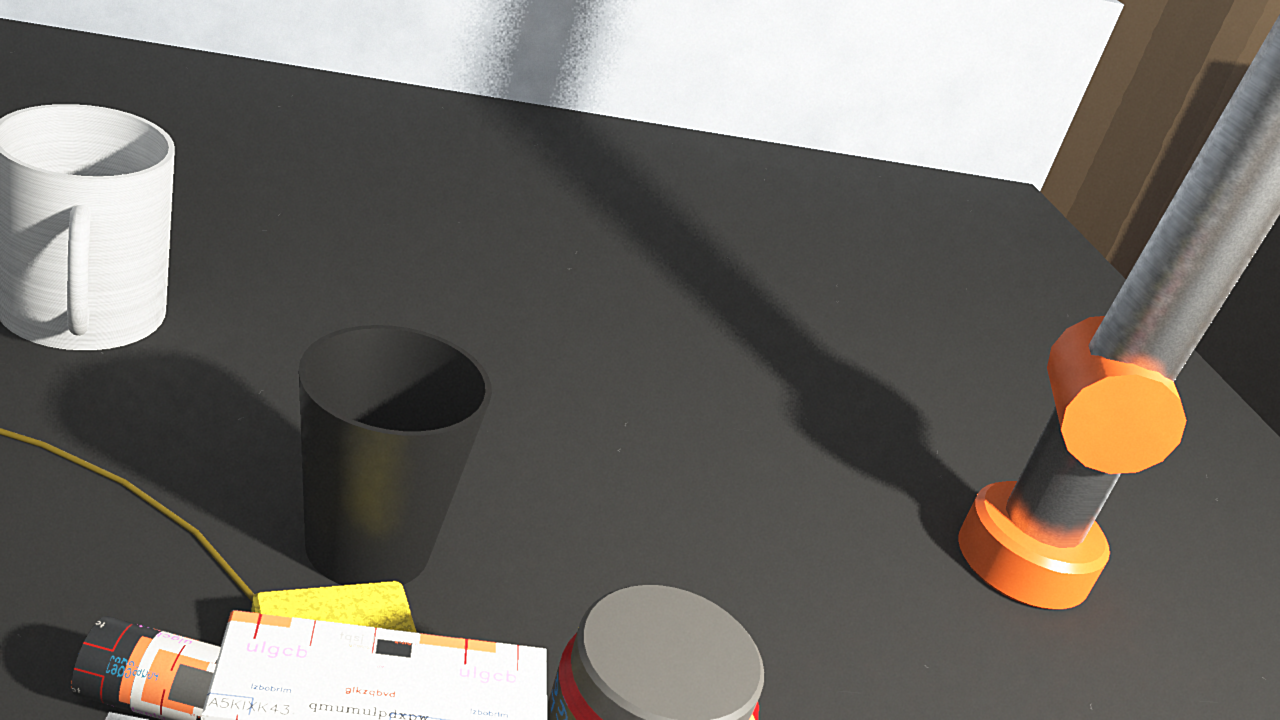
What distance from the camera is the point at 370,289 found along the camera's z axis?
0.833 m

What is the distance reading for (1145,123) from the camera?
2.735 m

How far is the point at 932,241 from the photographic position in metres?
1.134

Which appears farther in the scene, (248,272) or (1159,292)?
(248,272)

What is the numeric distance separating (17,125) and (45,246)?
7.9cm

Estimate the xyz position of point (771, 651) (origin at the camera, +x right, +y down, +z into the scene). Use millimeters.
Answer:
(66, 147, 636)

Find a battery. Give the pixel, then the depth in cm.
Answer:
(144,670), 49.8 cm

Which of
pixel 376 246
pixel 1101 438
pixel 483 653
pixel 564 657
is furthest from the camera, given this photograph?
pixel 376 246

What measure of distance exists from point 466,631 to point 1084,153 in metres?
2.556

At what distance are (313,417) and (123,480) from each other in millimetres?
137

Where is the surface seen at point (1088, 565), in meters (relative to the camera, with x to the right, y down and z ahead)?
(0.252, 0.115, 0.708)

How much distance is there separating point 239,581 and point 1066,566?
0.440 metres

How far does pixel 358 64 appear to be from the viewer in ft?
3.701

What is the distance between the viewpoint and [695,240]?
1.016 m

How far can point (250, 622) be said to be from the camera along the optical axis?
35.0cm

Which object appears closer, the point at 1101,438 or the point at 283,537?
the point at 283,537

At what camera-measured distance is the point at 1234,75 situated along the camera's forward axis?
2.598 metres

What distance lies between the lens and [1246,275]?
2328 mm
